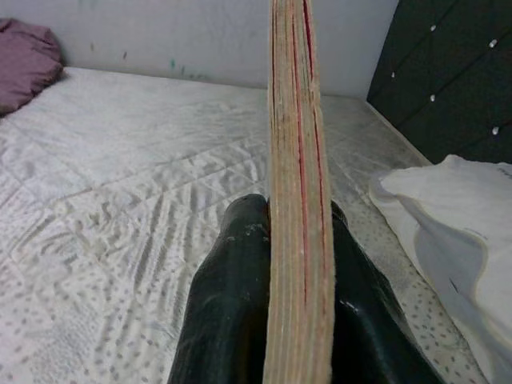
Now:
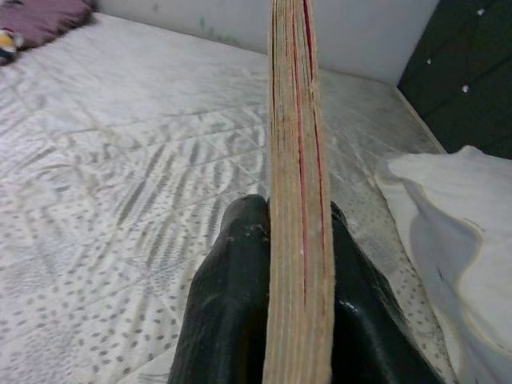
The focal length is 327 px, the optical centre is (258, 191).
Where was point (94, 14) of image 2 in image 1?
[64, 70]
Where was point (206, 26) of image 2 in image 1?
[177, 66]
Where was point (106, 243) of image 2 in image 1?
[128, 311]
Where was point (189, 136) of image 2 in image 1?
[184, 182]
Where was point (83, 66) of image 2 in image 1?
[64, 125]
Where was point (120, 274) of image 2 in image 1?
[149, 342]
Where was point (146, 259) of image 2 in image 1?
[171, 321]
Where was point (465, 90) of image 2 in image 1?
[432, 98]
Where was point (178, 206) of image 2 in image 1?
[190, 257]
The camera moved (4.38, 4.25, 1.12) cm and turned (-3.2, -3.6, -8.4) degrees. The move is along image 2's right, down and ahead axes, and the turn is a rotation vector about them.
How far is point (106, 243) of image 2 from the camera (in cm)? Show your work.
Same point in image 1: (128, 311)
Lens distortion: small
Corrected for the turn = (128, 311) rotated by (3.2, 3.6, 8.4) degrees = (139, 270)
Shift in x = 139 - 106 = 33 px
Pixels from centre = 139 - 258 = -119 px
Depth = (focal length * move right - pixels from centre * move ahead) / shift = (327 * 4.38 - (-119) * 1.12) / 33 = (1432.26 - (-133.28)) / 33 = 1565.54 / 33 = 47.4 cm
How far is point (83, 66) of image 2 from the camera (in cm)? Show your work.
Same point in image 1: (64, 125)
Lens distortion: small
Corrected for the turn = (64, 125) rotated by (3.2, 3.6, 8.4) degrees = (101, 83)
Shift in x = 101 - 83 = 18 px
Pixels from centre = 101 - 258 = -157 px
Depth = (focal length * move right - pixels from centre * move ahead) / shift = (327 * 4.38 - (-157) * 1.12) / 18 = (1432.26 - (-175.84)) / 18 = 1608.1 / 18 = 89.3 cm
